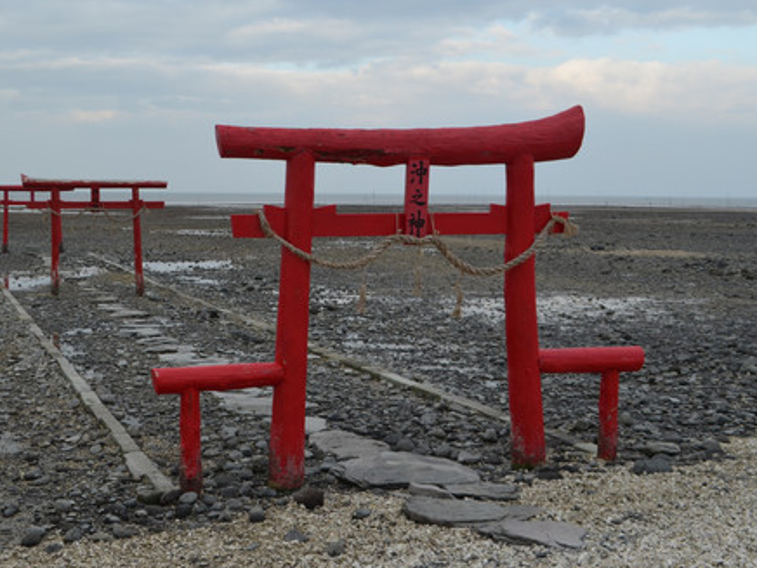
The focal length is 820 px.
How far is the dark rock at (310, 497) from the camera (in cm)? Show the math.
Edges: (293, 497), (324, 497)
Real span ~ 20.4 cm
Apparent span = 324 - 293 = 31 px
Depth = focal length * real span / apparent span = 820 * 20.4 / 31 = 539.6 cm
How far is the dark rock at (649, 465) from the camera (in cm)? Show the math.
Edges: (631, 467), (672, 464)
Real span ~ 29.4 cm
Apparent span = sqrt((672 - 631)**2 + (467 - 464)**2) = 41 px
Depth = focal length * real span / apparent span = 820 * 29.4 / 41 = 588.0 cm
